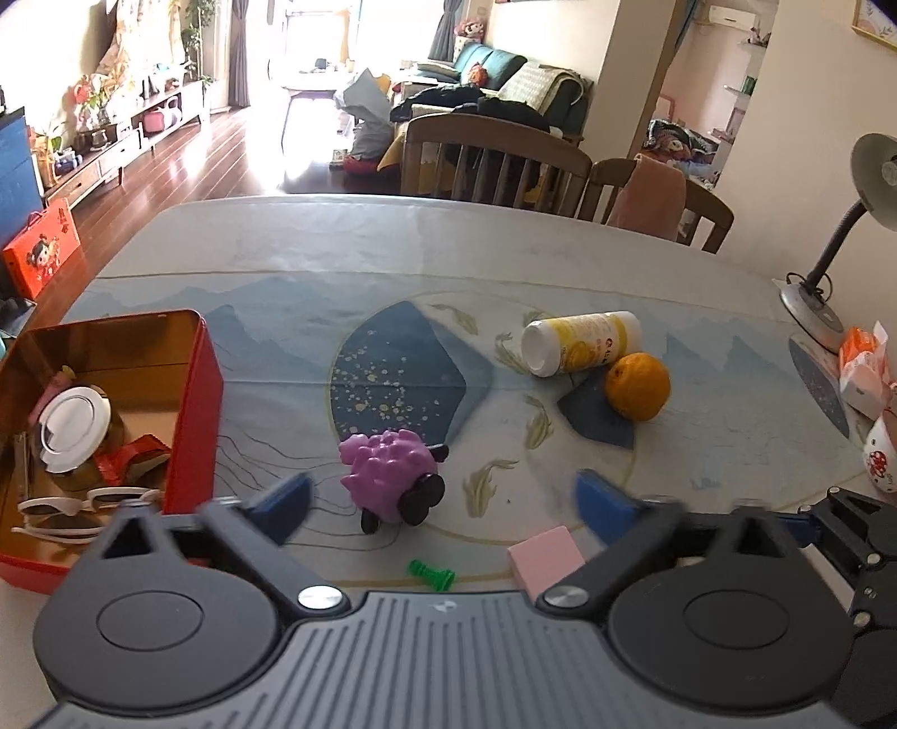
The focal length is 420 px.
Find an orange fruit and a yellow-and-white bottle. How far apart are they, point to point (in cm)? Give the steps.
Orange fruit: pixel (637, 385), depth ≈ 29.1 cm
Yellow-and-white bottle: pixel (583, 342), depth ≈ 31.4 cm
Offset in the image plane ≈ 4.9 cm
Depth offset = 31.4 - 29.1 = 2.3 cm
Distance = sqrt(offset in the image plane^2 + depth offset^2) = sqrt(4.9^2 + 2.3^2) = 5.4 cm
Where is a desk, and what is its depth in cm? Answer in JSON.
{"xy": [280, 252], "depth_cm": 40.3}
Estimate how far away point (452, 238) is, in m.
0.47
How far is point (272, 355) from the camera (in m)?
0.31
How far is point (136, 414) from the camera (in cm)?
24.6
